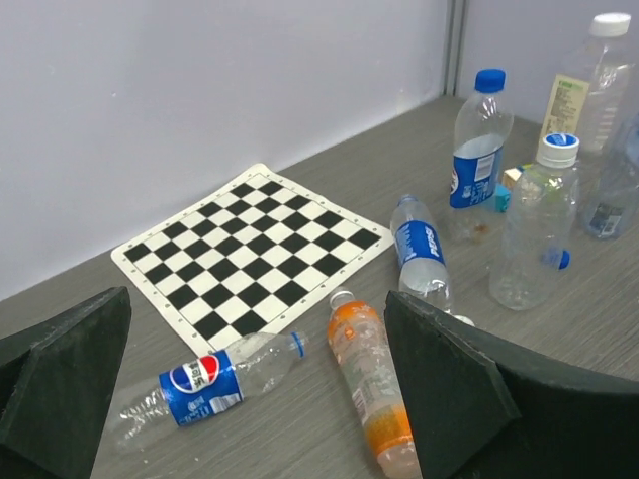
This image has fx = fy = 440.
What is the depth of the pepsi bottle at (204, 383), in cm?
47.8
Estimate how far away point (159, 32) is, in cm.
64.3
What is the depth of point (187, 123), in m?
0.74
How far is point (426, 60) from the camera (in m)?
0.94
